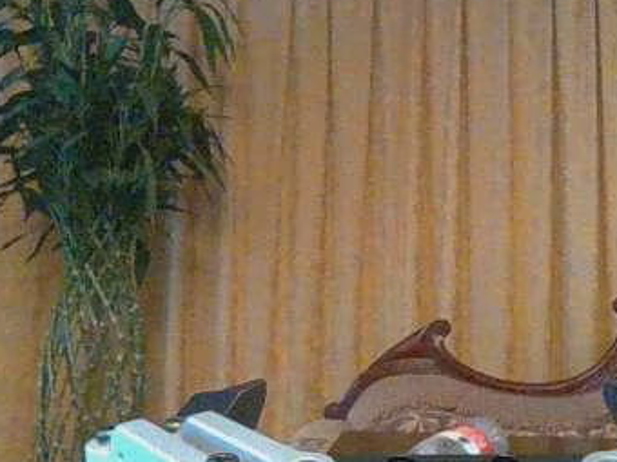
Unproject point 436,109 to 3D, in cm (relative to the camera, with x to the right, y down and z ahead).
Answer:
(49.0, -46.5, 269.4)

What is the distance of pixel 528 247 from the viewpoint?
8.493 ft

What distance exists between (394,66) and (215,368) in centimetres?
135.7

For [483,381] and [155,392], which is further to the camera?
[155,392]

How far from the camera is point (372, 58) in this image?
109.23 inches

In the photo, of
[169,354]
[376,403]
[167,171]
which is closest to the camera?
[376,403]

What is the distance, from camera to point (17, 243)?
9.705 feet

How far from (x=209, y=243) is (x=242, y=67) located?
2.315 feet

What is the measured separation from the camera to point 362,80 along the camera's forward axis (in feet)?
9.099

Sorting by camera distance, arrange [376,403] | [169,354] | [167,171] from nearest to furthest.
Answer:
[376,403] → [167,171] → [169,354]

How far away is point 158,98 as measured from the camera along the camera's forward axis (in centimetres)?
202.9

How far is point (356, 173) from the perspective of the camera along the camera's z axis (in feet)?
9.053

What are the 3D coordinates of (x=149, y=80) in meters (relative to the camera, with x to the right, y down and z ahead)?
(-0.453, -0.437, 2.139)

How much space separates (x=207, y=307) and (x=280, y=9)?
47.39 inches

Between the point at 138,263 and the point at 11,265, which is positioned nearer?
the point at 138,263

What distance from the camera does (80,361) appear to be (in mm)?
2254

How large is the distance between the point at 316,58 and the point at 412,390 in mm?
1394

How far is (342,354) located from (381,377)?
0.619m

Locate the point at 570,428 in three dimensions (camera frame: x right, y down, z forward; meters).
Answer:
(0.707, 0.536, 1.858)

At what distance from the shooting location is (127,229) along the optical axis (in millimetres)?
2214

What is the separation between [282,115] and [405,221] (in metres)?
0.645

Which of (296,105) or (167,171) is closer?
(167,171)

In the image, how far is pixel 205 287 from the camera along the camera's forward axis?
2.836 meters
